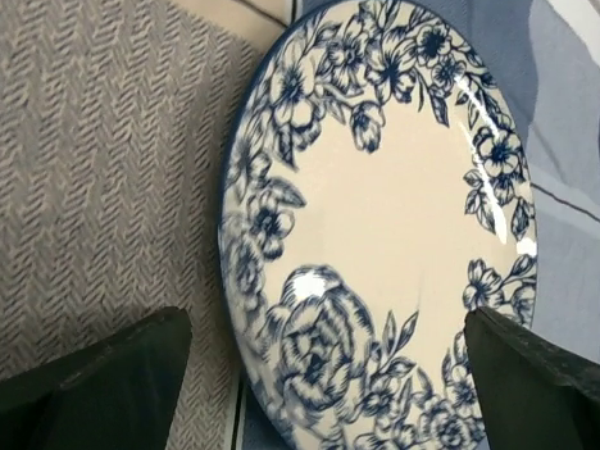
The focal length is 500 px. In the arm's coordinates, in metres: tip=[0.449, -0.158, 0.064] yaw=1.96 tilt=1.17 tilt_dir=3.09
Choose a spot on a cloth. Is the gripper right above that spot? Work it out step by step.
Cloth: pixel (94, 68)
Where the gripper would land: (262, 316)
Gap right in the image ≈ -0.057 m
Gap up in the image ≈ 0.071 m
Image right, in the arm's axes = (cos(yaw), sin(yaw)) = (cos(1.96), sin(1.96)) = (-0.379, 0.925)
Image up, in the arm's axes = (-sin(yaw), cos(yaw)) = (-0.925, -0.379)
Move = gap right · image right + gap up · image up = -0.057 · (-0.379, 0.925) + 0.071 · (-0.925, -0.379) = (-0.044, -0.080) m
Target = tip + move = (0.449, -0.158) + (-0.044, -0.080) = (0.405, -0.238) m
Length of the move = √((-0.044)² + (-0.080)²) = 0.091 m
Lined up (within 0.02 m)? 0.091 ≥ 0.02, so no
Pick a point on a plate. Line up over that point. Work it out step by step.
Plate: pixel (376, 219)
Where the gripper would land: (262, 316)
Gap right in the image ≈ 0.063 m
Gap up in the image ≈ 0.042 m
Image right, in the arm's axes = (cos(yaw), sin(yaw)) = (cos(1.96), sin(1.96)) = (-0.379, 0.925)
Image up, in the arm's axes = (-sin(yaw), cos(yaw)) = (-0.925, -0.379)
Move = gap right · image right + gap up · image up = 0.063 · (-0.379, 0.925) + 0.042 · (-0.925, -0.379) = (-0.063, 0.042) m
Target = tip + move = (0.449, -0.158) + (-0.063, 0.042) = (0.386, -0.116) m
Length of the move = √((-0.063)² + 0.042²) = 0.076 m
Already lined up (within 0.02 m)? 0.076 ≥ 0.02, so no
